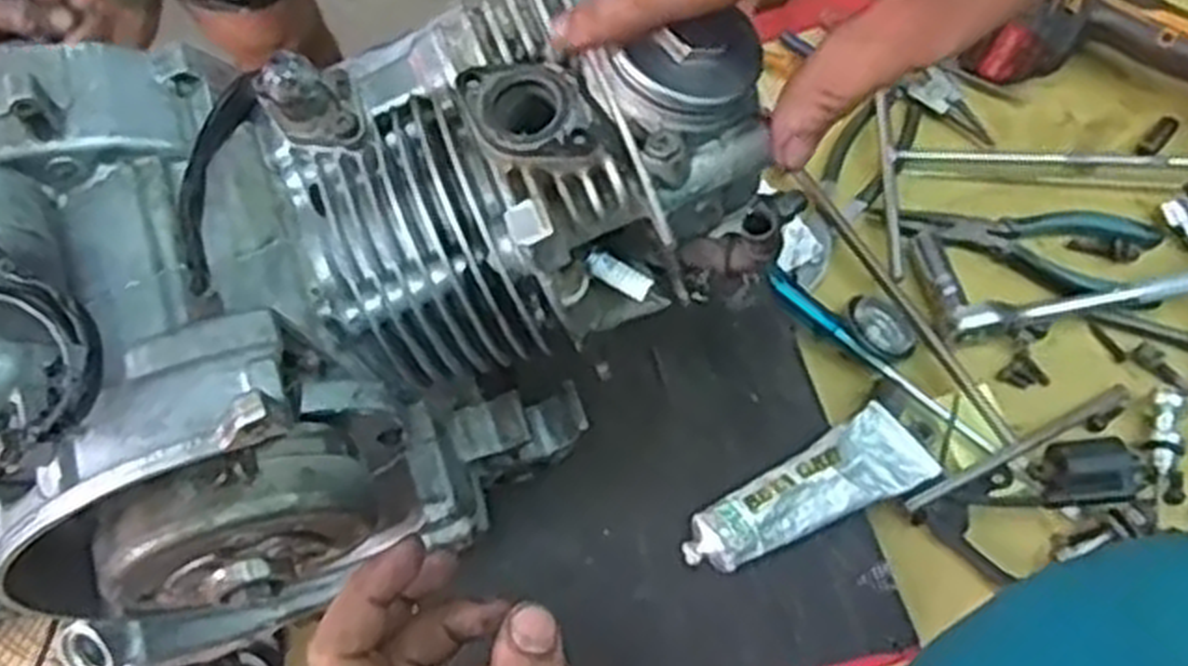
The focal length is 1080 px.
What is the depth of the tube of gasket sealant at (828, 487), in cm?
52.5
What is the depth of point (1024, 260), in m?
0.748
